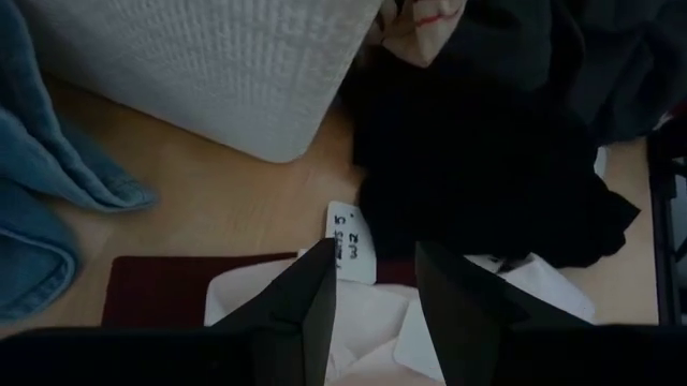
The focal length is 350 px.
how far is the tag at (349, 241) away from the gripper tips
Answer in cm. Round it.
11cm
